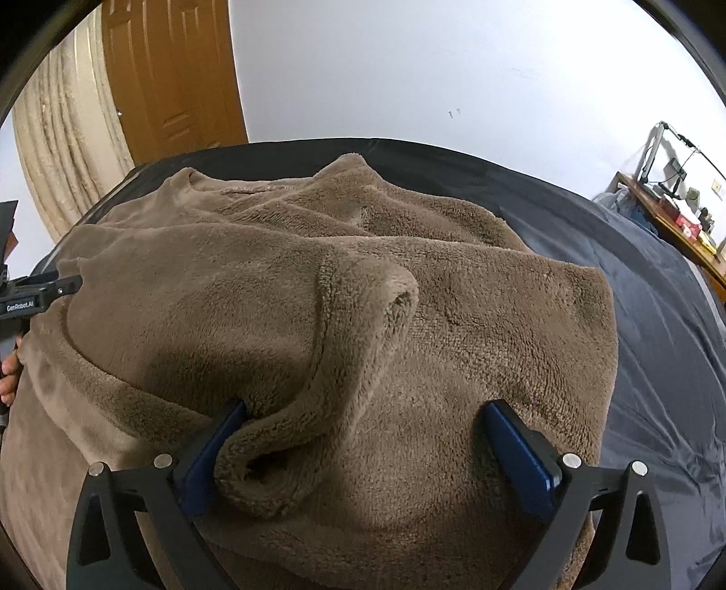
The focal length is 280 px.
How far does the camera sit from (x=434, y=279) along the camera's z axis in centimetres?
12.9

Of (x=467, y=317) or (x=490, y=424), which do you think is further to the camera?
(x=467, y=317)

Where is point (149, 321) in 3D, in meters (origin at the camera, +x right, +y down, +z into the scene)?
(-0.114, 0.002, 0.116)

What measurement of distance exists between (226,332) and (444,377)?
92 mm

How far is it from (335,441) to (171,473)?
0.180ft

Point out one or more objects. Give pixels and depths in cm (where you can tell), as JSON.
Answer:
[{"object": "dark blue sheet", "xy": [658, 363]}, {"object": "brown fleece garment", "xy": [363, 318], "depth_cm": 9.9}]

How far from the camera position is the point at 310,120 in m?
1.35

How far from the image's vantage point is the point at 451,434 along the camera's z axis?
9.6cm

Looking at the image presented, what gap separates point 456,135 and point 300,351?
5.023 feet

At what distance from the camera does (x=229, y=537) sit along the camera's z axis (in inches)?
2.70

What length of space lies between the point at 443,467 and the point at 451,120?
154.2 cm

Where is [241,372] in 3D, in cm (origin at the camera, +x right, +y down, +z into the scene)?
(-4.9, 2.2, 10.1)

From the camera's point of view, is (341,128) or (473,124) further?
(341,128)

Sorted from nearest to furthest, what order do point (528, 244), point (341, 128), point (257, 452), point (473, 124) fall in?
point (257, 452) < point (528, 244) < point (473, 124) < point (341, 128)

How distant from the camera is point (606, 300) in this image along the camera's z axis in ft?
0.38

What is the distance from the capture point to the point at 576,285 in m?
0.12

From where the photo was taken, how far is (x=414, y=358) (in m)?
0.11

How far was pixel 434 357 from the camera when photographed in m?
0.11
